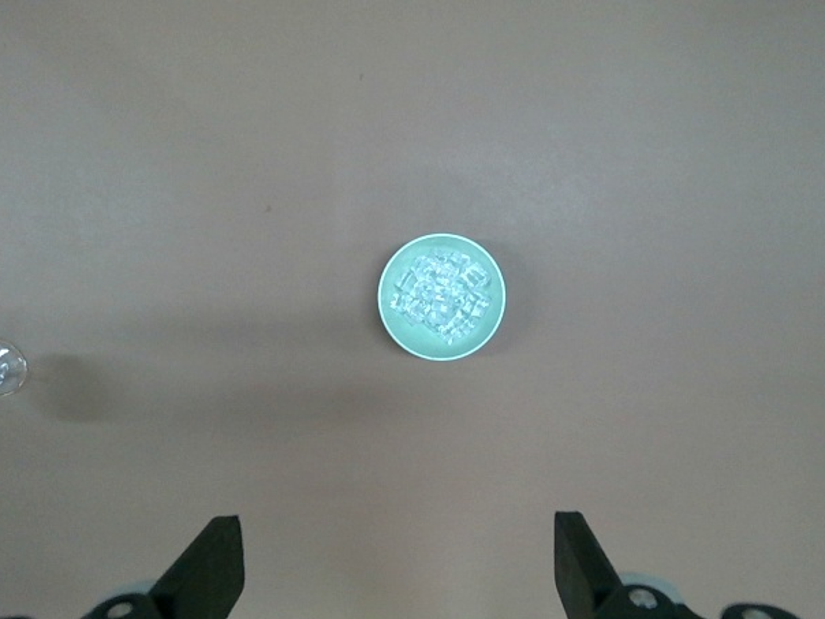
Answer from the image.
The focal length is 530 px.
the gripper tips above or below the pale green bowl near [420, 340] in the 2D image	below
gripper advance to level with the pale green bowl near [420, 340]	42 cm
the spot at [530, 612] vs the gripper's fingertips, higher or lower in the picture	lower
